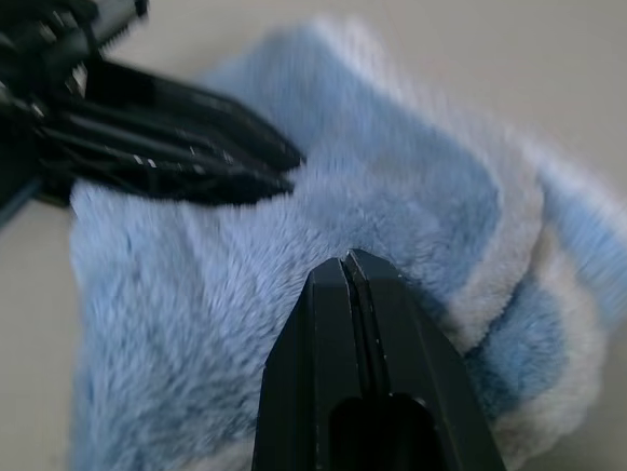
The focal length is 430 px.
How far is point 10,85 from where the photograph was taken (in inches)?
4.35

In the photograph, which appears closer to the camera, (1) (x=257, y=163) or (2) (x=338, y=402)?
(2) (x=338, y=402)

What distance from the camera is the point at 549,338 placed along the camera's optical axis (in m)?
0.08

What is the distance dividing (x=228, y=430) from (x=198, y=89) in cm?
10.5

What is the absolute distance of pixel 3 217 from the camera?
0.381 feet

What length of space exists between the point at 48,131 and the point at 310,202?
0.08 m

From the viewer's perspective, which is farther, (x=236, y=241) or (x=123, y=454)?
(x=236, y=241)

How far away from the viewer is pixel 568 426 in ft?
0.25

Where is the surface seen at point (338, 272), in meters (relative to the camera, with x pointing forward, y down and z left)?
(0.078, 0.007, -0.005)

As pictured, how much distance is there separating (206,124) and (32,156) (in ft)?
0.17

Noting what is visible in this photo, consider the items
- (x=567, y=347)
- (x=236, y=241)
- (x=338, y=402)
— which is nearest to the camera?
(x=338, y=402)

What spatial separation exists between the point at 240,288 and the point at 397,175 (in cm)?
4.9

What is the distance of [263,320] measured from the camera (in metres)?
0.09

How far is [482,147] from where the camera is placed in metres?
0.11

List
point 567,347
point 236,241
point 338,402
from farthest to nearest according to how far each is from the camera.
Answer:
point 236,241, point 567,347, point 338,402

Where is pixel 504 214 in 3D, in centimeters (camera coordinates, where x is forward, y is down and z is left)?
(9.1, -0.4, -4.1)

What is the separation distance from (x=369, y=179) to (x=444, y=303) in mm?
42

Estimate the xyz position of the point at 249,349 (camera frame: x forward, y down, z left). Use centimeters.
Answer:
(8.4, 2.3, 1.3)

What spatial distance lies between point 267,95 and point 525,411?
121mm

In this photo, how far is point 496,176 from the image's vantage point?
9.8cm

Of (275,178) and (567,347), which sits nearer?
(567,347)

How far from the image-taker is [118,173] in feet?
0.40

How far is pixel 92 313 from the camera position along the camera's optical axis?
9.5cm
